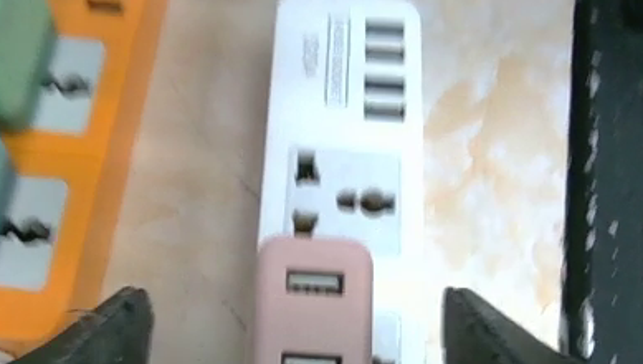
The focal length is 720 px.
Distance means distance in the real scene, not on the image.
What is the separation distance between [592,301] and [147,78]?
170 mm

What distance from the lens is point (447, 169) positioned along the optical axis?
253mm

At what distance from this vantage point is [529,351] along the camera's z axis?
0.108 meters

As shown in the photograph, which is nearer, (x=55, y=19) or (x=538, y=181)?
(x=55, y=19)

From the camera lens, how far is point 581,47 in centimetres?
28.4

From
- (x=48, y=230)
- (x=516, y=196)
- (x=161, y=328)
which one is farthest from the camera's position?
(x=516, y=196)

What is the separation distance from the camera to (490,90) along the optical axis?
0.884 ft

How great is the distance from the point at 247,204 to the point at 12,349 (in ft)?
0.286

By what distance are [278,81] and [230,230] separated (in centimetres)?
5.1

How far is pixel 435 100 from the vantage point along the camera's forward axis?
0.871ft

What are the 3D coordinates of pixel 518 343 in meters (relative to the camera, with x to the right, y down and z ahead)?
(0.031, 0.025, 0.112)

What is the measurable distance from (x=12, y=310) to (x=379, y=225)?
10.5cm

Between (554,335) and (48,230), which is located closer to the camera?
(48,230)

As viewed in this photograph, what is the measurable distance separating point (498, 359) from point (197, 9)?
0.201 meters

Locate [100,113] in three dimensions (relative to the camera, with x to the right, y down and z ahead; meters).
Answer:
(-0.068, -0.021, 0.217)

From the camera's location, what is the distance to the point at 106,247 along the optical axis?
223 millimetres

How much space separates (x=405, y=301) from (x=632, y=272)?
3.53 inches

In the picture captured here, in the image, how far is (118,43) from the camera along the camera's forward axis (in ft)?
0.750

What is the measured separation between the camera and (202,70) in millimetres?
263

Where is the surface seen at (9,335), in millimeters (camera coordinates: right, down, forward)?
(-84, 41, 186)

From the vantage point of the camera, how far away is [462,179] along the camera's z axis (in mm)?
252

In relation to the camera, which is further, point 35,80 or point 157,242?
point 157,242

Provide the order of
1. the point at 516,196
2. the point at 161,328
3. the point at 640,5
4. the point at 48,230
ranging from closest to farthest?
the point at 48,230 → the point at 161,328 → the point at 516,196 → the point at 640,5
